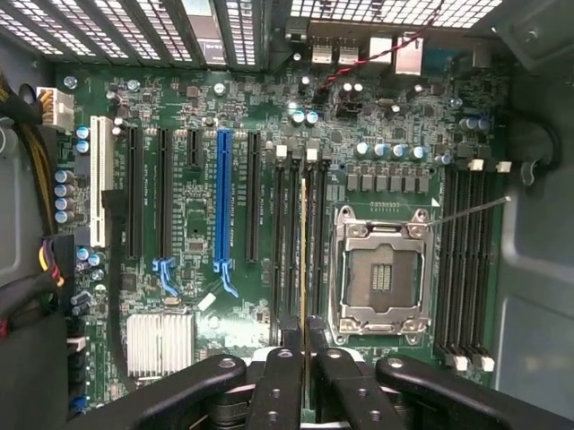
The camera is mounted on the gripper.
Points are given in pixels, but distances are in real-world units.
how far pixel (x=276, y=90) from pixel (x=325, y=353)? ~19.2 cm
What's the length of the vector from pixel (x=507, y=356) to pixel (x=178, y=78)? ~31.2 cm
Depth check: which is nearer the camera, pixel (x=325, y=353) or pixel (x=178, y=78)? pixel (x=325, y=353)
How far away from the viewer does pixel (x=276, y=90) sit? ~24.8 cm
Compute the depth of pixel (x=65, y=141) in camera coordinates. ~24.1 cm
